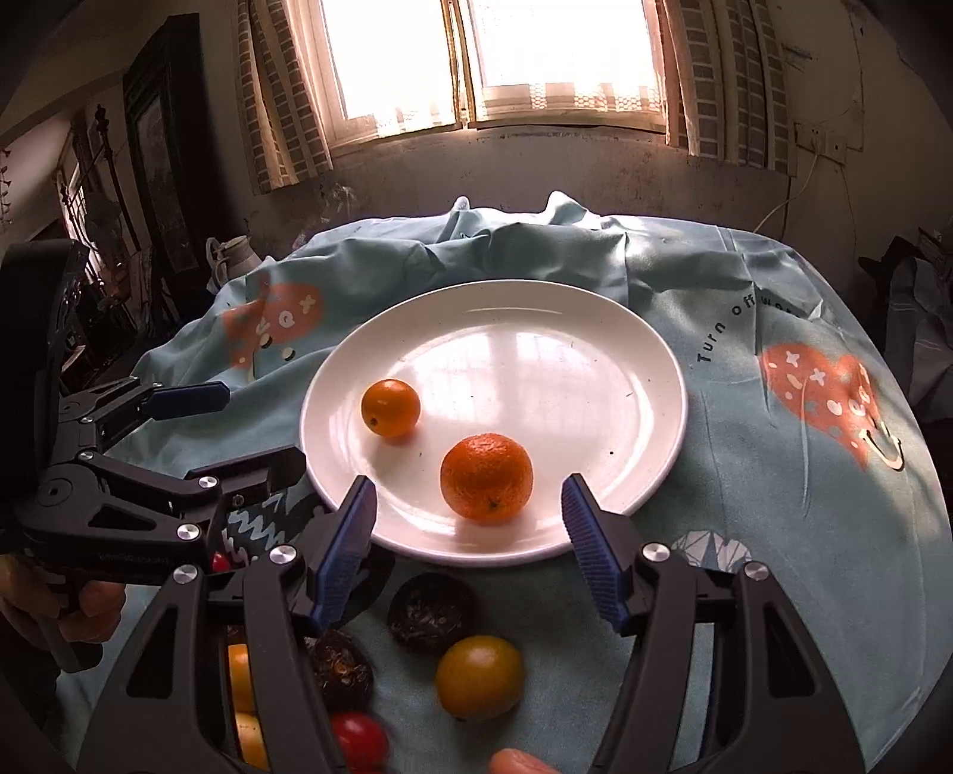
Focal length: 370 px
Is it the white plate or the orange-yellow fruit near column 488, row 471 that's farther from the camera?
white plate
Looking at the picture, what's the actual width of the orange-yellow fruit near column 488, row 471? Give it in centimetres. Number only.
4.4
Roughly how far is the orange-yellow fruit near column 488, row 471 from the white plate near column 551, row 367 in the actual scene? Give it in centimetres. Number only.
13.2
